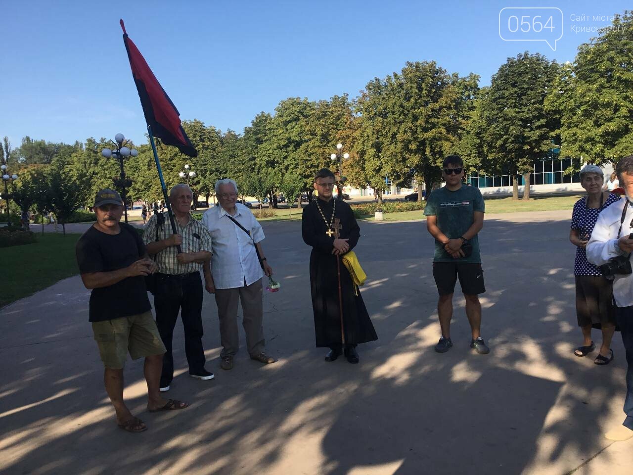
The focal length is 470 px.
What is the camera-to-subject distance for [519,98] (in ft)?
137

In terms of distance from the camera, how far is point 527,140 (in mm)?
41594

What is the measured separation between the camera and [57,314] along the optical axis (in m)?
7.66

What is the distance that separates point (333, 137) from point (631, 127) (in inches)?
1063

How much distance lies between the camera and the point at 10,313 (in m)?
7.97

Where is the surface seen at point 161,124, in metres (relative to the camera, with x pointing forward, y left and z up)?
(4.39, 1.45, 1.06)

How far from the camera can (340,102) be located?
2092 inches

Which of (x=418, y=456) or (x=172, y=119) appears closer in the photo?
(x=418, y=456)

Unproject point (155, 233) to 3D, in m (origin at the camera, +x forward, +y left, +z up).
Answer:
(4.12, 1.42, 0.03)

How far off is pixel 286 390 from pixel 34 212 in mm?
53413

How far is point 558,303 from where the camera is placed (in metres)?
6.46

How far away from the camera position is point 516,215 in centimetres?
2523

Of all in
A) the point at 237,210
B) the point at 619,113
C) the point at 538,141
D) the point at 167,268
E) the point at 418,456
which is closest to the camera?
the point at 418,456

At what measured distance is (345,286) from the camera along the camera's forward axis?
4734mm

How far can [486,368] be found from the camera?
171 inches

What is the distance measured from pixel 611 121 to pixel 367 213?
20.0m

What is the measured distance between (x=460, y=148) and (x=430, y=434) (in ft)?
145

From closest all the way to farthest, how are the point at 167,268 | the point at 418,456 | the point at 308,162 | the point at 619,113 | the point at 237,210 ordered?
the point at 418,456 < the point at 167,268 < the point at 237,210 < the point at 619,113 < the point at 308,162

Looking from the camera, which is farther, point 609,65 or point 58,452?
point 609,65

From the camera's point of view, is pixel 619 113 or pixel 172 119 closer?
pixel 172 119

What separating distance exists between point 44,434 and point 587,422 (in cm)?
396

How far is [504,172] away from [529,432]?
48176 mm

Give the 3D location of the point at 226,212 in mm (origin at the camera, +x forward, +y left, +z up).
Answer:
(4699, 902, 251)
